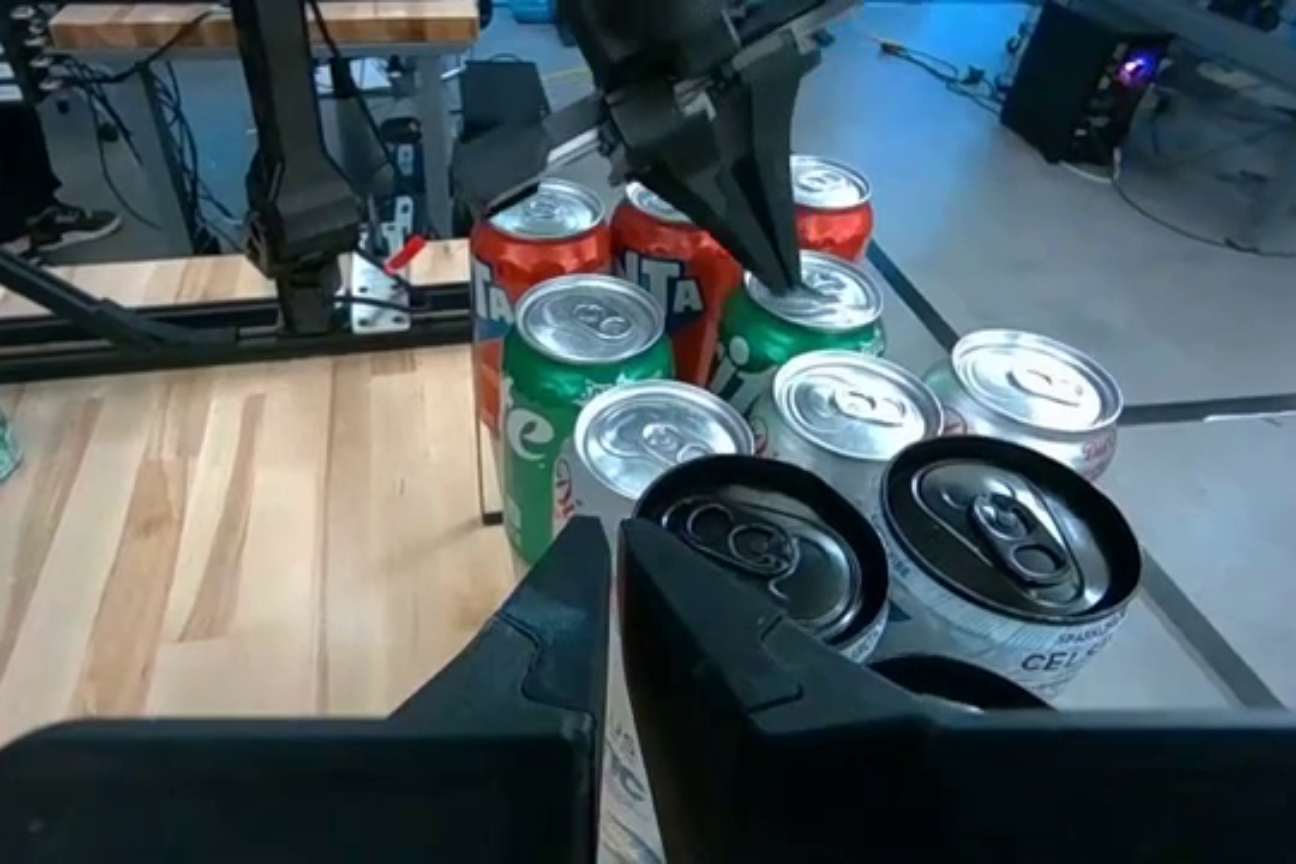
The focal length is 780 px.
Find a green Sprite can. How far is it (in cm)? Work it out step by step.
Position in the image: (822, 315)
Edges: (714, 357), (877, 287)
Size in pixels = sqrt((877 - 714)^2 + (357 - 287)^2) = 177 px
Actual size ≈ 6.9 cm
Depth = focal length * actual size / size in pixels = 780 * 6.9 / 177 = 30.4 cm
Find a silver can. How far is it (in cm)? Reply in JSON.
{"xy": [1023, 387], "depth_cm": 26.3}
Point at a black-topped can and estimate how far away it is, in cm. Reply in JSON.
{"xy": [1014, 543], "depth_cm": 16.7}
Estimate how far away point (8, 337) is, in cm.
67.7
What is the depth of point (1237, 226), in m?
2.56
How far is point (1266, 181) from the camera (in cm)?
272.5
